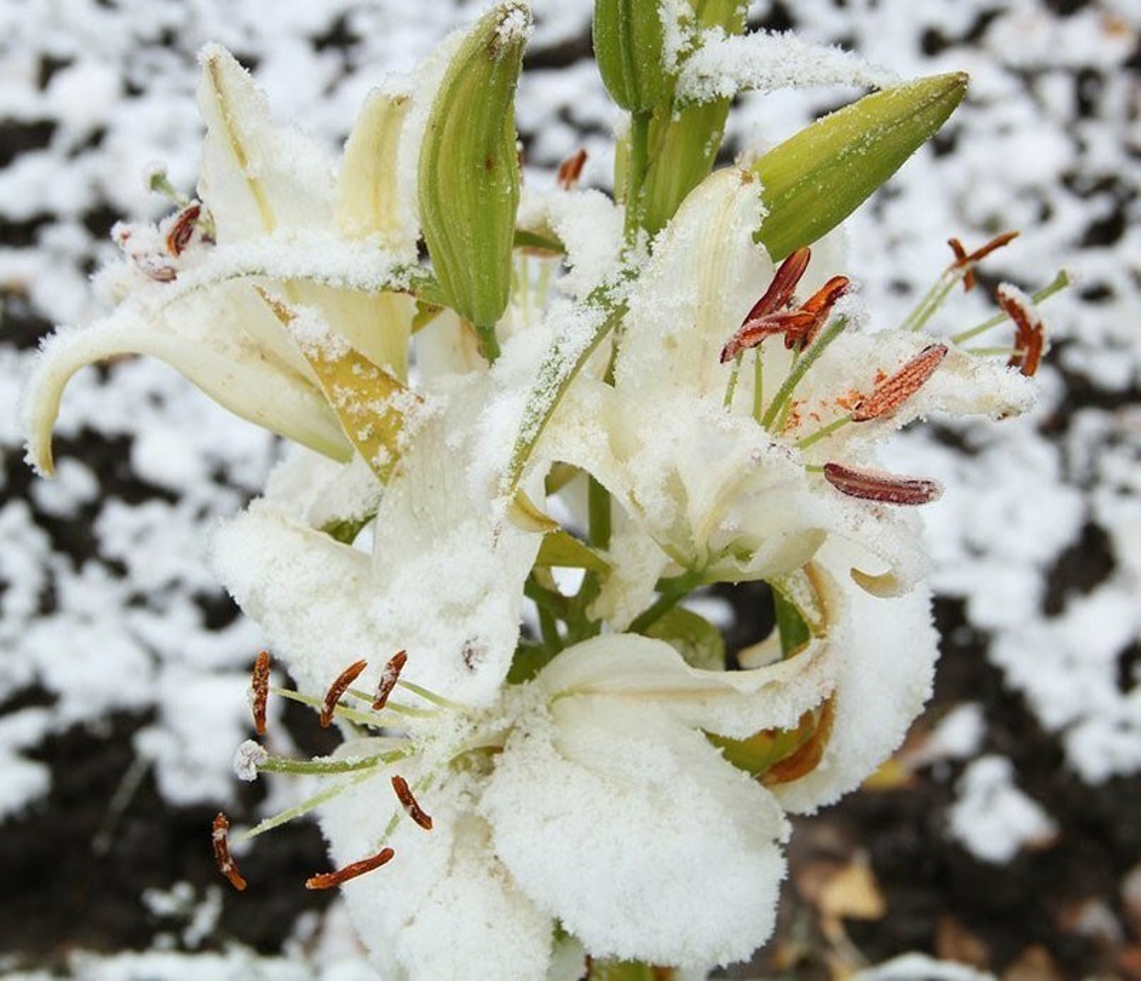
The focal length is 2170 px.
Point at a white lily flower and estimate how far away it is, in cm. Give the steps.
Position in the image: (746, 429)
Endpoints: (639, 280), (892, 592)
Span in pixels = √((892 − 639)² + (592 − 280)²) = 402 px
Physical span ≈ 10.4 cm
Distance = focal length × physical span / span in pixels = 2170 × 10.4 / 402 = 56.1 cm
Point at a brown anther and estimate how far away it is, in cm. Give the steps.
Position in the image: (882, 485)
Endpoints: (825, 475), (942, 492)
Span in pixels = √((942 − 825)² + (492 − 475)²) = 118 px
Physical span ≈ 3.0 cm
Distance = focal length × physical span / span in pixels = 2170 × 3.0 / 118 = 55.2 cm
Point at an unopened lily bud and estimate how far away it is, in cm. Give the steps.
Position in the image: (846, 160)
Endpoints: (758, 231), (960, 72)
Span in pixels = √((960 − 758)² + (231 − 72)²) = 257 px
Physical span ≈ 6.8 cm
Distance = focal length × physical span / span in pixels = 2170 × 6.8 / 257 = 57.4 cm
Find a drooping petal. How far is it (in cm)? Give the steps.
Position in the image: (451, 552)
Endpoints: (442, 392), (462, 700)
Span in pixels = √((462 − 442)² + (700 − 392)²) = 309 px
Physical span ≈ 8.3 cm
Distance = focal length × physical span / span in pixels = 2170 × 8.3 / 309 = 58.3 cm
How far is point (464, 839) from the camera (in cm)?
60.5
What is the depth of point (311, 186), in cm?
60.1
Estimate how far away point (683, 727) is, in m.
0.586
